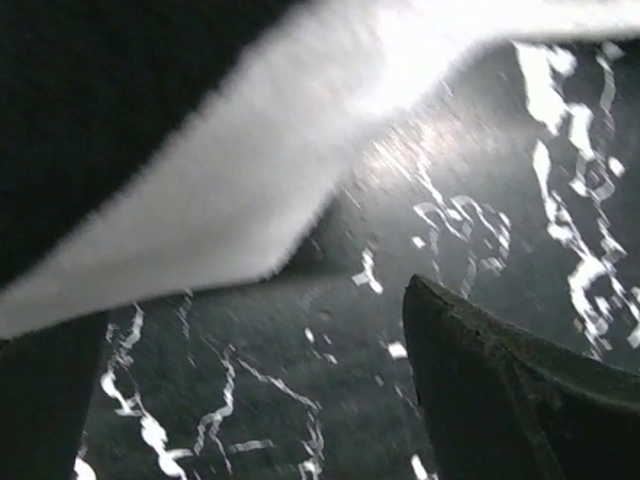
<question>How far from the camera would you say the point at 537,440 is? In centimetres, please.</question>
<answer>8 cm.</answer>
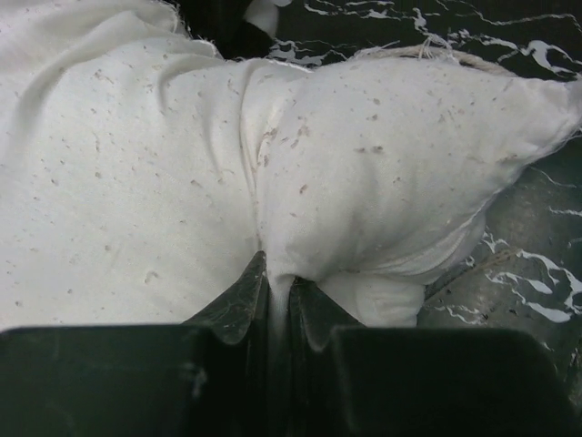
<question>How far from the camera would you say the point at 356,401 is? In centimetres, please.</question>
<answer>3 cm.</answer>
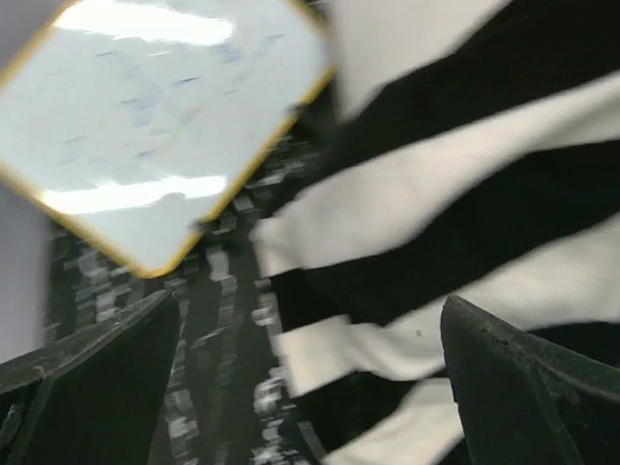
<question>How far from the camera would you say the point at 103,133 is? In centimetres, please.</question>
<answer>42 cm.</answer>
